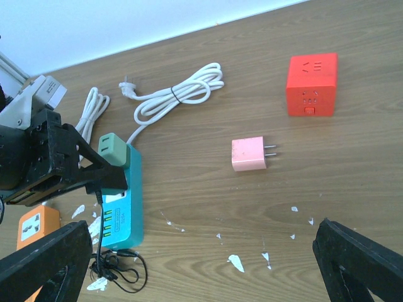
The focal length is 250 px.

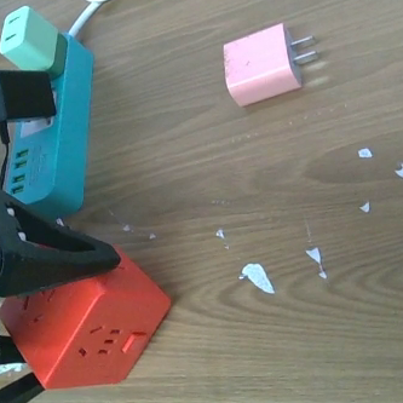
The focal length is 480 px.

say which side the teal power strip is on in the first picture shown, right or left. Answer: left
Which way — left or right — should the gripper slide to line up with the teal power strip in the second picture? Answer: left
